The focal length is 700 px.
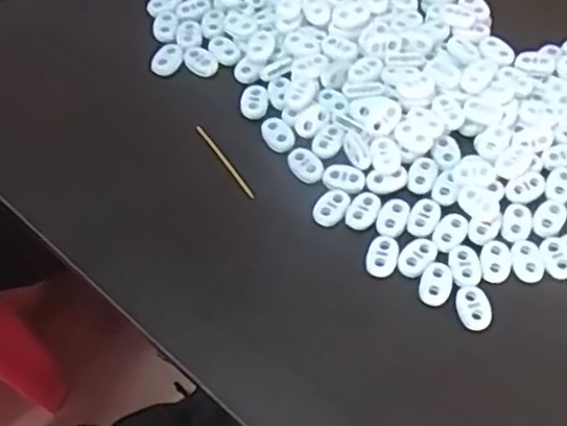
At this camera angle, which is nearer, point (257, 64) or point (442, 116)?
point (442, 116)

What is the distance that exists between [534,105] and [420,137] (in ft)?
0.22

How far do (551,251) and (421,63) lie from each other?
135mm

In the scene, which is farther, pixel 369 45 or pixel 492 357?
pixel 369 45

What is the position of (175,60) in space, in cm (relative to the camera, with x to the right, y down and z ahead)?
(-6.3, -9.0, 43.4)

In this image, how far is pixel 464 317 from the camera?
12.86 inches

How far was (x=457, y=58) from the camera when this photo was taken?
403 millimetres

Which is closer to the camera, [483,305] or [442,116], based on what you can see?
[483,305]

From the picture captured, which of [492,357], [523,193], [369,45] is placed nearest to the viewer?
[492,357]

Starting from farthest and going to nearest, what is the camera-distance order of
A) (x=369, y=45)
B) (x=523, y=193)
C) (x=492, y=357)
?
1. (x=369, y=45)
2. (x=523, y=193)
3. (x=492, y=357)

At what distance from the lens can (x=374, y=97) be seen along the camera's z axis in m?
0.40

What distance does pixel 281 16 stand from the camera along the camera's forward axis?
434mm

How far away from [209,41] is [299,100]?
0.07m

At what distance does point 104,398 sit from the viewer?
113.7 cm

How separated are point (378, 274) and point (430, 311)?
32 mm

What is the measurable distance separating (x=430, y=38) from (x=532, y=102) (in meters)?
0.07

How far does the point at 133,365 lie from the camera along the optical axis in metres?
1.13

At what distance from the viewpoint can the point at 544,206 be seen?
0.36 metres

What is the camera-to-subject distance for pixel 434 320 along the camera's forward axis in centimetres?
33.1

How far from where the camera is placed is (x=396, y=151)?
0.38 m

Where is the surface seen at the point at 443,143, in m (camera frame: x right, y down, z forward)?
(0.087, -0.038, 0.381)

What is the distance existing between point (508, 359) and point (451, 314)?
34mm

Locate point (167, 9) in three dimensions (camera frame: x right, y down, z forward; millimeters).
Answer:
(-70, -125, 457)
